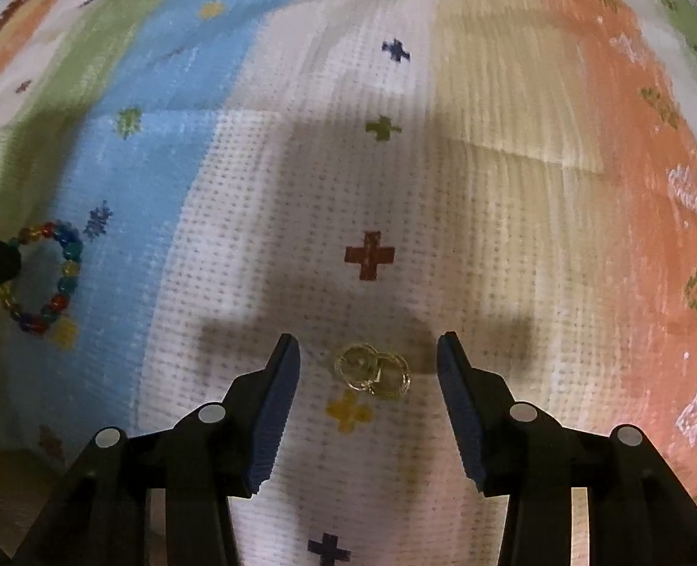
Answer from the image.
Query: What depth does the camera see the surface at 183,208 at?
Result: 14.9 centimetres
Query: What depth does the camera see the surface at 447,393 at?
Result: 10.7 centimetres
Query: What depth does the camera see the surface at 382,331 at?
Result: 13.2 centimetres
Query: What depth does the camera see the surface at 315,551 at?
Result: 11.0 centimetres
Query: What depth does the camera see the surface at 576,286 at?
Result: 13.3 centimetres
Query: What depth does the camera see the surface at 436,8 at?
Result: 17.6 centimetres
